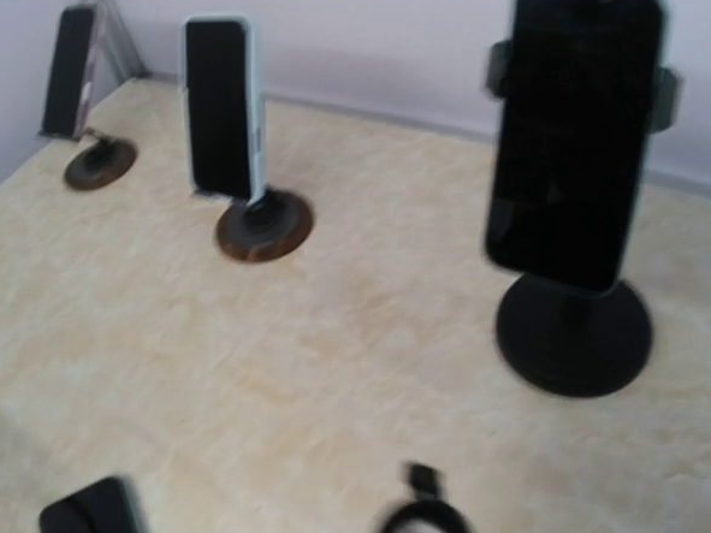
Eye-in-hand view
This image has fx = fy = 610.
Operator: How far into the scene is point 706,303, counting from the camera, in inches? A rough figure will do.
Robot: 17 inches.
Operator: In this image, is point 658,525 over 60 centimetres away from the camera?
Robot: No.
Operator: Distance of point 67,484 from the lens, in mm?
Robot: 408 millimetres.
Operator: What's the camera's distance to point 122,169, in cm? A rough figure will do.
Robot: 67 centimetres.
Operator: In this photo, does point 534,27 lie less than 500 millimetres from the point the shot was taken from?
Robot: Yes.
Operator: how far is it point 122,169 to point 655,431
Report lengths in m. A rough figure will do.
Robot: 0.59 metres.
